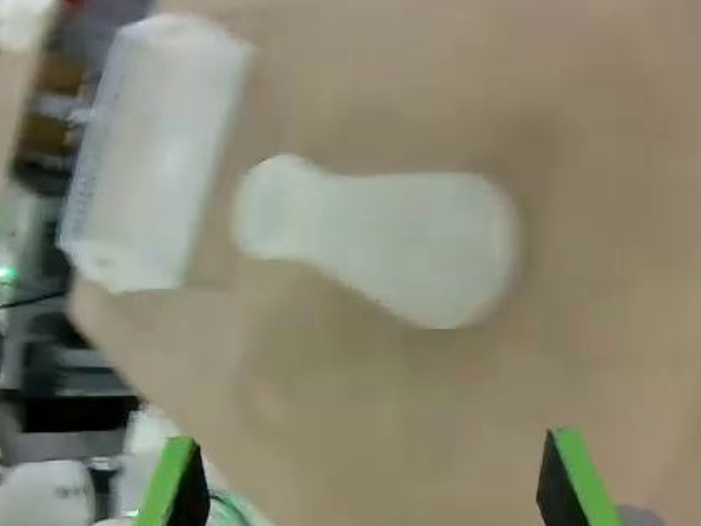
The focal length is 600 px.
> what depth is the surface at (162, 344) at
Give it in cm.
64.8
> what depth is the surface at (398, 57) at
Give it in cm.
47.1
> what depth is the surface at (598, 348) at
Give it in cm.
33.1
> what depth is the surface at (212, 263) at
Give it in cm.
60.3
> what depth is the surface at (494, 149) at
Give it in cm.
39.8
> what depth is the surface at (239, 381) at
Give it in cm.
54.8
